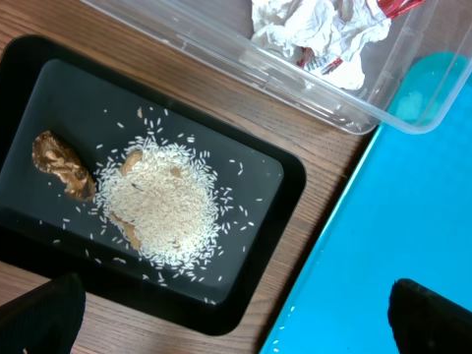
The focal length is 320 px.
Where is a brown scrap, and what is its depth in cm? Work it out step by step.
Location: (54, 157)
Edge pixels: (34, 140), (94, 194)
Span in the image = √((94 − 34)² + (194 − 140)²) = 81 px
True span ≈ 6.6 cm
Distance from the camera = focal length × true span ÷ span in the image = 320 × 6.6 ÷ 81 = 26.1 cm
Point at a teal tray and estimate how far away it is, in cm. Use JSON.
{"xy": [439, 222], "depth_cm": 34.9}
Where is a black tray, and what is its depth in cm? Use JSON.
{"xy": [56, 92], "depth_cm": 28.7}
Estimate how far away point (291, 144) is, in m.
0.323
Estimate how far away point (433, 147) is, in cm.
33.6
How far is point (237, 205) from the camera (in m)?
0.321
